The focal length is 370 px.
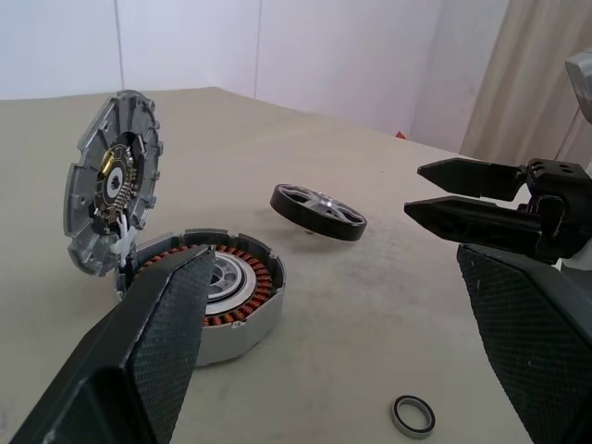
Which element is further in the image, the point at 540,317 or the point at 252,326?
the point at 252,326

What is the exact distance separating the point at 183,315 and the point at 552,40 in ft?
4.61

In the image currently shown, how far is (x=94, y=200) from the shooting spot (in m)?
0.15

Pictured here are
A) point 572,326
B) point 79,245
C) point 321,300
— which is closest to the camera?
point 572,326

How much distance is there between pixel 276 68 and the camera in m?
0.88

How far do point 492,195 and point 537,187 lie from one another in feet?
0.17

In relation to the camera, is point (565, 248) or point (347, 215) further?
point (347, 215)

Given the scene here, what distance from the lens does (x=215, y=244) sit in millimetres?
240

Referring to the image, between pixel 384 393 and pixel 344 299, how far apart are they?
7.1cm

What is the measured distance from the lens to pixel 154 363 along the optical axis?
0.06 m

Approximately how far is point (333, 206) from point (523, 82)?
1.17 m

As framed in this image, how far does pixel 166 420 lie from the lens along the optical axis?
69 mm

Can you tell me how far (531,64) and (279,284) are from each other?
4.226 ft

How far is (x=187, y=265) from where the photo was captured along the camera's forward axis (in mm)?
81

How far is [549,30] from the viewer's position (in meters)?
1.08

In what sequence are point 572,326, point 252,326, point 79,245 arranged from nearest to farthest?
point 572,326, point 79,245, point 252,326

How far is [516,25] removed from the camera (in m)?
1.10

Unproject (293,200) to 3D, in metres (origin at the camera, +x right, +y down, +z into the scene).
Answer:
(-0.002, -0.019, 0.301)

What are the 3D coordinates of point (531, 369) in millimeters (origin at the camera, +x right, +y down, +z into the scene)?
(46, 29, 71)

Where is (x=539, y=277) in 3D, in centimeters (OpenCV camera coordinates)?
(4.8, 1.1, 7.2)

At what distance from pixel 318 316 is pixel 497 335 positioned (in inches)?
6.04

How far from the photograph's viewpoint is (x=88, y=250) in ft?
0.51

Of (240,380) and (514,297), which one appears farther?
(240,380)
